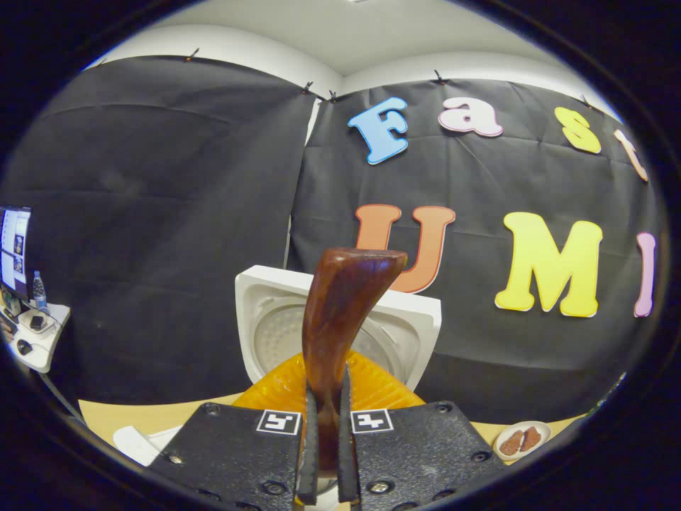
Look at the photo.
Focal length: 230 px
[INFO] depth reading for the point at column 179, row 167: 68 centimetres
[INFO] the lid at pixel column 267, row 319 observed depth: 24 centimetres
[INFO] true distance the lid at pixel column 267, row 319 to the point at column 470, row 124: 91 centimetres
[INFO] est. distance the point at column 435, row 250 to the point at column 190, row 373: 100 centimetres
[INFO] camera range to the point at column 190, row 373: 62 centimetres
[INFO] closer one (the point at column 469, row 279, the point at column 277, row 409): the point at column 277, row 409
